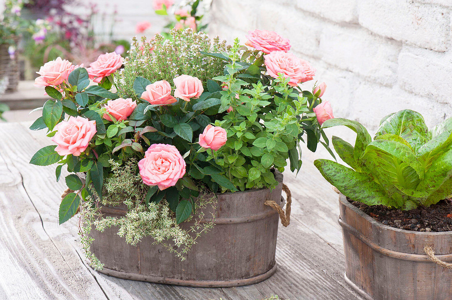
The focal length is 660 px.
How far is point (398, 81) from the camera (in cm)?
111.3
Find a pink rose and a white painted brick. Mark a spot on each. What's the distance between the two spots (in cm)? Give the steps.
Pink rose: at (289, 67), depth ≈ 82.7 cm
White painted brick: at (360, 52), depth ≈ 119.8 cm
Gap across the image ≈ 18.2 cm
Depth gap = 119.8 - 82.7 = 37.1 cm
Total distance = √(gap across the image² + depth gap²) = √(18.2² + 37.1²) = 41.3 cm
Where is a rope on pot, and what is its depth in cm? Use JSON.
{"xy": [280, 210], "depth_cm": 85.5}
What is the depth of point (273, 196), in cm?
86.1
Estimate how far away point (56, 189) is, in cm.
114.9
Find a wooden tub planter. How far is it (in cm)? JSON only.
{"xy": [211, 250], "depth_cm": 85.6}
